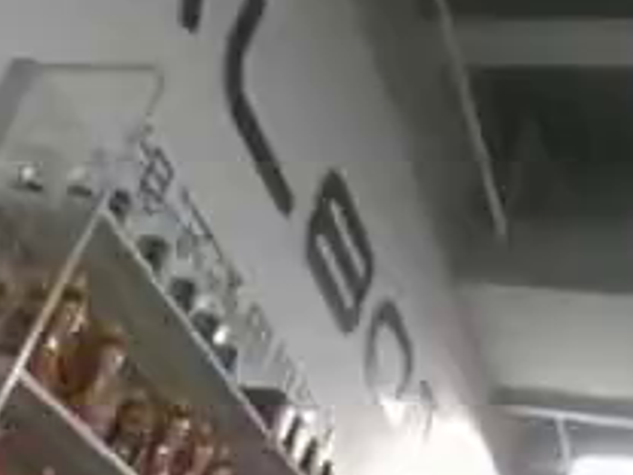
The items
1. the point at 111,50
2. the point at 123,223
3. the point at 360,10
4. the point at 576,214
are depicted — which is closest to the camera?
the point at 123,223

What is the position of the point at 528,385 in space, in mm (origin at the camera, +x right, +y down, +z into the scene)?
(1275, 886, 5940)

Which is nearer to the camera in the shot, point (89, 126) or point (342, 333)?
point (89, 126)

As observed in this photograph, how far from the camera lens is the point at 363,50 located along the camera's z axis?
397.0 centimetres

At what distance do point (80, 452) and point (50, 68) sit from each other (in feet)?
2.607

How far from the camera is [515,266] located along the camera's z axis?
5.167 m

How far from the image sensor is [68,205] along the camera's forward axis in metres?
1.820

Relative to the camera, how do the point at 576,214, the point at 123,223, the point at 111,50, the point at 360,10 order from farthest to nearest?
the point at 576,214
the point at 360,10
the point at 111,50
the point at 123,223

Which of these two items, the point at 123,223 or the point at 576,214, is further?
the point at 576,214

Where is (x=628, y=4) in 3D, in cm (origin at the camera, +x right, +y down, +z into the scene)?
(122.9, -91.0, 393.3)

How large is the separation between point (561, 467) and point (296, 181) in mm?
4261

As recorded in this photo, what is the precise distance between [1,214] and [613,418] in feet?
15.607

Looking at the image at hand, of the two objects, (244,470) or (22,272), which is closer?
(22,272)

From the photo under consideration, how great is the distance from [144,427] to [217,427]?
28.8 cm

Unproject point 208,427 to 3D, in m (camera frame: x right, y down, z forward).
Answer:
(-0.256, 0.459, 2.435)

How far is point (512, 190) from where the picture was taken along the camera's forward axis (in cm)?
527.8

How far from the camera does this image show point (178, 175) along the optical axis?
9.286 feet

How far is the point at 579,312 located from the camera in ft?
16.581

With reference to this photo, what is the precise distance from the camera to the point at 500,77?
491.6cm

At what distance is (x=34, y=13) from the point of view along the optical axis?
89.68 inches

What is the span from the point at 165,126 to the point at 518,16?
1.956 metres

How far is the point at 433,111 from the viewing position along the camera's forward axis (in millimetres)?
4741

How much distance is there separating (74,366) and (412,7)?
2861 mm
